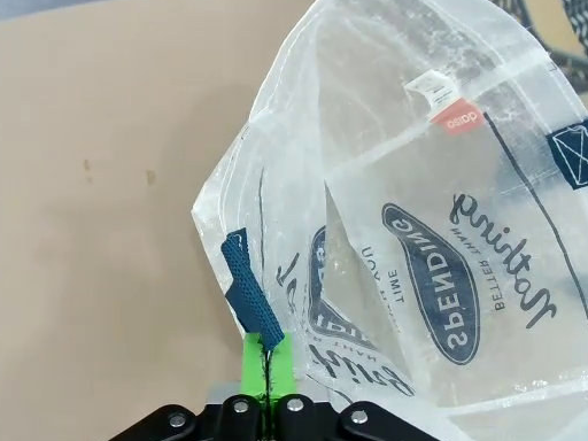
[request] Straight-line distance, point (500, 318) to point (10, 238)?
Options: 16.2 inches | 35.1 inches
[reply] 16.2 inches
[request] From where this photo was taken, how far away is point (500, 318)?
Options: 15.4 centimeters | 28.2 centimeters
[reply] 28.2 centimeters
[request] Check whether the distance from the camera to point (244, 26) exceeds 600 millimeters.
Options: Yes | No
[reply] No
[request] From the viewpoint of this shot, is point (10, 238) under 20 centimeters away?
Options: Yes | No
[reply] No
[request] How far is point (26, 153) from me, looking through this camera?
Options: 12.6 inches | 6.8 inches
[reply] 12.6 inches
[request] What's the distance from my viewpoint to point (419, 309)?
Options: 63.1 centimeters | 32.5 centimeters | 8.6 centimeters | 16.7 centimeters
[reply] 32.5 centimeters
